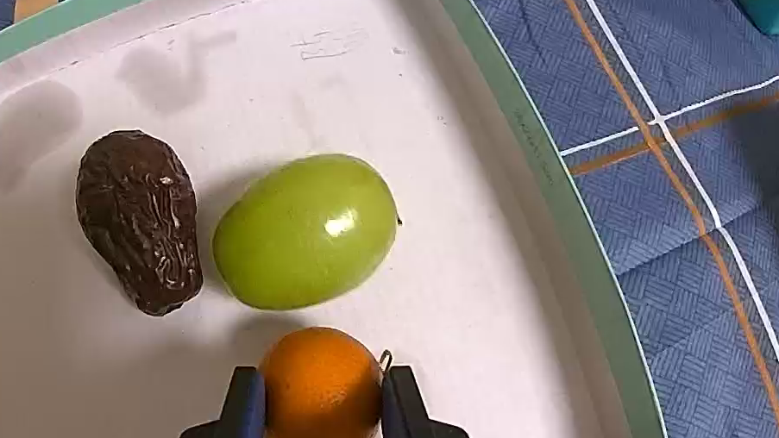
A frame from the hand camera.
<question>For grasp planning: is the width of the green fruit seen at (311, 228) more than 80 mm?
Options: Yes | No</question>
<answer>No</answer>
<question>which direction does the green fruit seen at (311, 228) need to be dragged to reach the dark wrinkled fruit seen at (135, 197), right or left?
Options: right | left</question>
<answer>left</answer>
